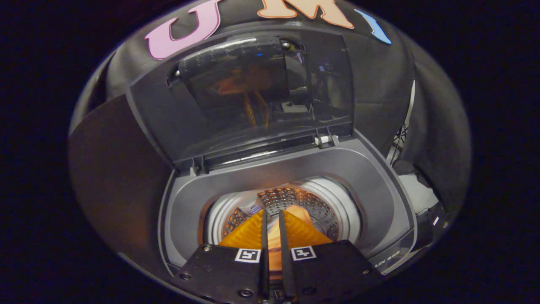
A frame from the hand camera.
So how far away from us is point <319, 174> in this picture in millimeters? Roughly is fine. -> 248 millimeters
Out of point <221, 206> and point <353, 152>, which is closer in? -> point <353, 152>
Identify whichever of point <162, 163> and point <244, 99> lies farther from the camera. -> point <162, 163>
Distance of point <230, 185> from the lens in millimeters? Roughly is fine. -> 236 millimeters
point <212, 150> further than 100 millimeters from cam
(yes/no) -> yes
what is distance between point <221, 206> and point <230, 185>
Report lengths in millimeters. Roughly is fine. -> 64 millimeters
